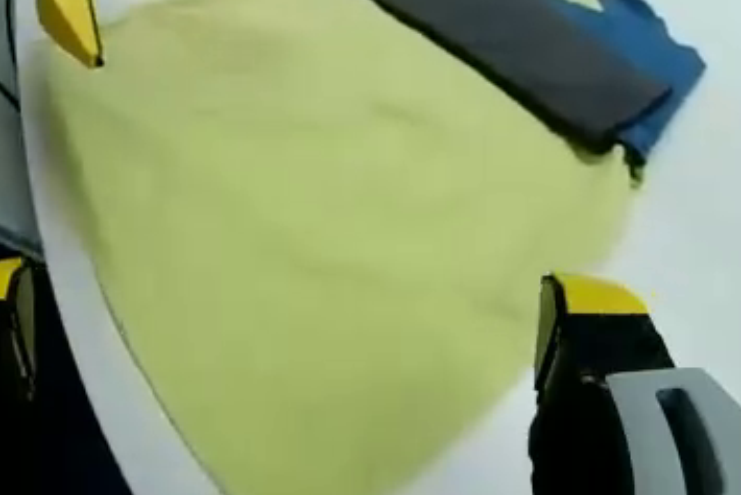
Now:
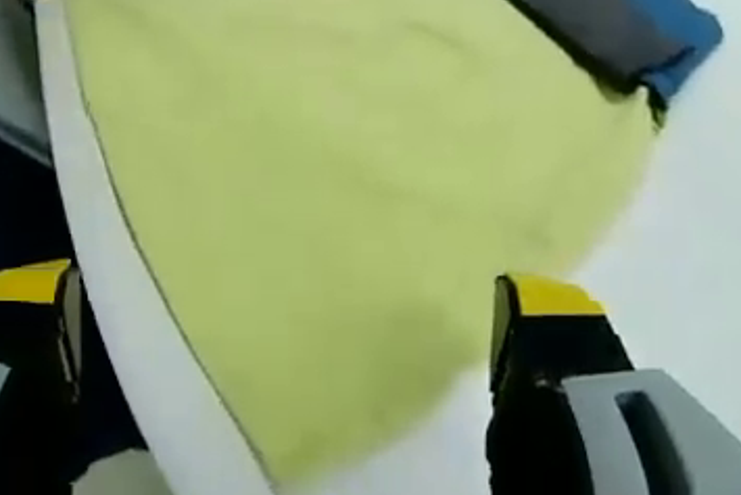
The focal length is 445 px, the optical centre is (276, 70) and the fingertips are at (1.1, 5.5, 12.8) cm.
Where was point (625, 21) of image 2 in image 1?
[599, 75]
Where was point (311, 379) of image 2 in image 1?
[296, 457]
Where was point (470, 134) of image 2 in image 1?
[440, 216]
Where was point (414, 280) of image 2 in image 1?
[390, 359]
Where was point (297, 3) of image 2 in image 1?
[269, 98]
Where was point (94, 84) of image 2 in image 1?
[81, 192]
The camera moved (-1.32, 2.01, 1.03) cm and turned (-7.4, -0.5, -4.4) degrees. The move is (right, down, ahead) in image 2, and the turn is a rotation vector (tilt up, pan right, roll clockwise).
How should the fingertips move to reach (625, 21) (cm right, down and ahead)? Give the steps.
In image 1: (599, 75)
Lens distortion: too large to triangulate
Depth by eye ≈ 21.8 cm
Right of the camera ≈ 22.2 cm
Down from the camera ≈ -3.1 cm
From the fingertips = (right, down, depth) - fingertips = (22.2, -3.1, 21.8) - (1.1, 5.5, 12.8) = (21.1, -8.6, 9.0) cm
Between the fingers? no
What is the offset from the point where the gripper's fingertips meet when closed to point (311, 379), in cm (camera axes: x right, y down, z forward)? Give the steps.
In image 1: (296, 457)
Lens distortion: too large to triangulate
Depth by eye ≈ 12.2 cm
Right of the camera ≈ 1.2 cm
Down from the camera ≈ 10.3 cm
From the fingertips = (right, down, depth) - fingertips = (1.2, 10.3, 12.2) - (1.1, 5.5, 12.8) = (0.1, 4.8, -0.6) cm
Between the fingers? no
